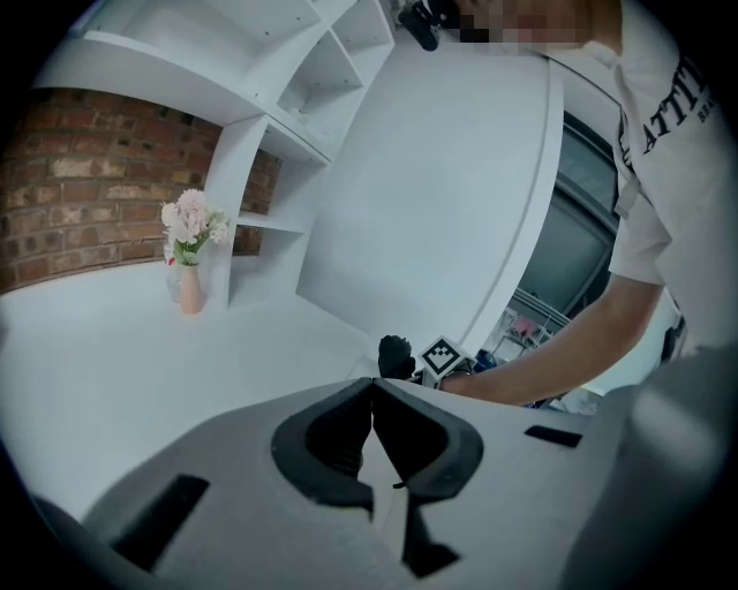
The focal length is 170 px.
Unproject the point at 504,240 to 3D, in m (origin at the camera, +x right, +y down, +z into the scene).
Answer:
(0.578, -0.232, 0.622)

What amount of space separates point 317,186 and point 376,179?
33.8 cm

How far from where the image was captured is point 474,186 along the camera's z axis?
0.61 meters

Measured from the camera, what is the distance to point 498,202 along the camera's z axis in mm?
595

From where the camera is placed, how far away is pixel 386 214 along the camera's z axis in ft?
2.44

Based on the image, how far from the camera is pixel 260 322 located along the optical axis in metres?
0.43

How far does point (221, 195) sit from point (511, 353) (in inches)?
100.18

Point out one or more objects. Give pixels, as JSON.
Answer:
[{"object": "shelves", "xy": [323, 69]}]

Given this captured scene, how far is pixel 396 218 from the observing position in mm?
734

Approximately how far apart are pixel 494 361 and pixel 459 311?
3.161 feet

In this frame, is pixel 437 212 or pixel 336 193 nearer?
pixel 437 212

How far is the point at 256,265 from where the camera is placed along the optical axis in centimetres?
64.7

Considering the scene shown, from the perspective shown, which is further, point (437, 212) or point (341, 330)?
point (437, 212)

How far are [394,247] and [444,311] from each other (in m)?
0.37

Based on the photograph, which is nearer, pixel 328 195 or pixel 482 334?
pixel 482 334

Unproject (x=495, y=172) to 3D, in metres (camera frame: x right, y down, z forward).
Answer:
(0.545, -0.533, 0.568)

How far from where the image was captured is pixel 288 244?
58.8 centimetres

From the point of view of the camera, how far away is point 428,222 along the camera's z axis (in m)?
0.70
